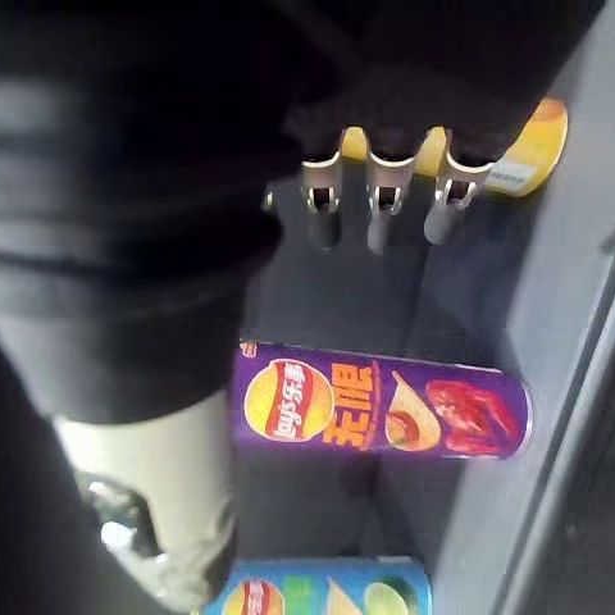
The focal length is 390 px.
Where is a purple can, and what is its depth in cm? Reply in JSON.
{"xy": [297, 397], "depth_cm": 18.1}
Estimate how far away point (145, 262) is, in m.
0.048
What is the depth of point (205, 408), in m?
0.068
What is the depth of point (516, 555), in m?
0.217
